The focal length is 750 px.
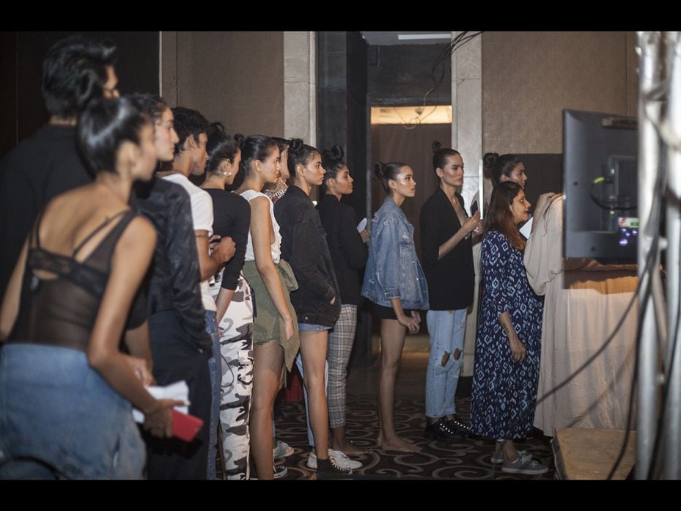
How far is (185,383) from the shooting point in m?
2.20

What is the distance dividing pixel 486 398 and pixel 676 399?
208 cm

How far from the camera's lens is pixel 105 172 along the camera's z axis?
1.88 metres

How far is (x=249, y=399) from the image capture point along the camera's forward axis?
312cm

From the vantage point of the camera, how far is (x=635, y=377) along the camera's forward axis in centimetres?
226

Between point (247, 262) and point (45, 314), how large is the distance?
1.69 metres

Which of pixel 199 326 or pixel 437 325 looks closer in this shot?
pixel 199 326

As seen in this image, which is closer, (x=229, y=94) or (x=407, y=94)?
(x=229, y=94)

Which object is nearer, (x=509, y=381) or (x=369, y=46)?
(x=509, y=381)

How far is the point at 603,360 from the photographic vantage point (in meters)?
4.04

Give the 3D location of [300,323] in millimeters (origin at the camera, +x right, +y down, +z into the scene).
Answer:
(-200, 337, 3732)

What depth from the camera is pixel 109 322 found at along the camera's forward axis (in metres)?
1.75

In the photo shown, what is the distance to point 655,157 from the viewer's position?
213 centimetres

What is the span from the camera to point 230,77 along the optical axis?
6492 mm

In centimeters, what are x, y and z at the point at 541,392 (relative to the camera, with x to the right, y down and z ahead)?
(112, 77, 422)

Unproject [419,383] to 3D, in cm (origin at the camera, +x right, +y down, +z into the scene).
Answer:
(69, 112, 657)

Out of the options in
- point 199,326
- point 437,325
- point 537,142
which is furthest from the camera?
point 537,142

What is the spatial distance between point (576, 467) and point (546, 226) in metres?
1.71

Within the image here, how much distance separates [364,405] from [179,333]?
3548 millimetres

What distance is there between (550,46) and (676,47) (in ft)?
14.5

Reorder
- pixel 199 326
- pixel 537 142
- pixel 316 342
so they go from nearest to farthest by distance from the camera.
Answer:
1. pixel 199 326
2. pixel 316 342
3. pixel 537 142

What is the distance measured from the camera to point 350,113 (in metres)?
6.92

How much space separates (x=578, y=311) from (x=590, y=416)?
562mm
